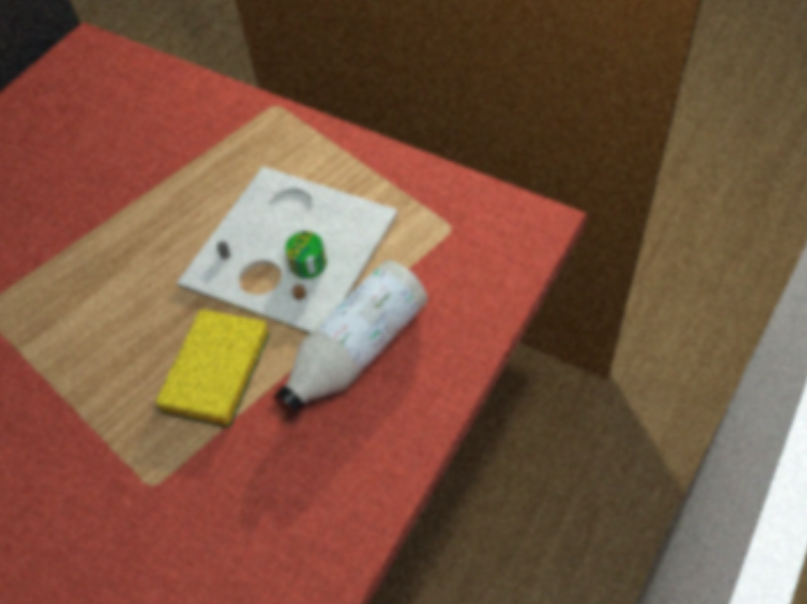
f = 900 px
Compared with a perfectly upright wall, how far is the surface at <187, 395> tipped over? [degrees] 89
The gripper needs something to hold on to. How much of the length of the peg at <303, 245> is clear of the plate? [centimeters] 3.2
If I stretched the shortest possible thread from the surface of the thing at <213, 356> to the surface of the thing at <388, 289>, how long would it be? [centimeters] 4.1
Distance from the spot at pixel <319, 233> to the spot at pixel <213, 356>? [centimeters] 19.2
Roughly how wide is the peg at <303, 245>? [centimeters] 4.2
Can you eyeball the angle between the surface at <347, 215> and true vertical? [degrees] 90
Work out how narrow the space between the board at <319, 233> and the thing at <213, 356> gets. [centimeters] 1.4
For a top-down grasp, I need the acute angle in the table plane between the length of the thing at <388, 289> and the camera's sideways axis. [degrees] 50
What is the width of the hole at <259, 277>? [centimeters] 4.8
